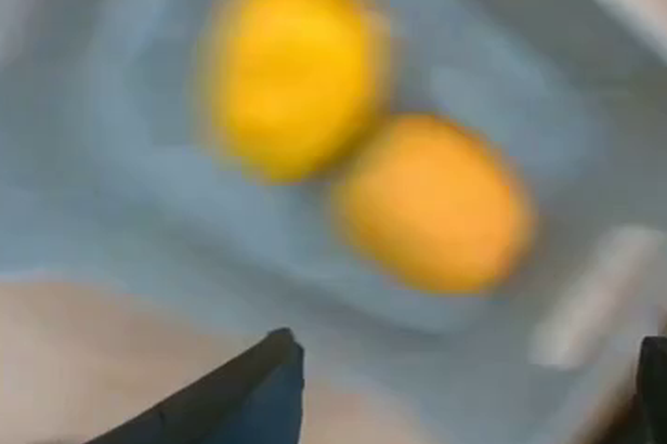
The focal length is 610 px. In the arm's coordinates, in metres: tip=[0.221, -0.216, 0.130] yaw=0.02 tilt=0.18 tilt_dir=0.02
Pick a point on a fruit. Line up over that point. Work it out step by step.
Fruit: at (433, 214)
Spot straight below the gripper: (409, 220)
Offset right in the image ≈ 0.008 m
Offset up in the image ≈ 0.002 m
Image right, in the arm's axes = (cos(yaw), sin(yaw)) = (cos(0.02), sin(0.02)) = (1.000, 0.020)
Image up, in the arm's axes = (-sin(yaw), cos(yaw)) = (-0.020, 1.000)
Move = offset right × image right + offset up × image up = 0.008 × (1.000, 0.020) + 0.002 × (-0.020, 1.000) = (0.008, 0.002) m
Target = tip + move = (0.221, -0.216) + (0.008, 0.002) = (0.229, -0.214) m
Distance to move = √(0.008² + 0.002²) = 0.008 m
Lined up already (within 0.02 m)? 0.008 < 0.02, so yes
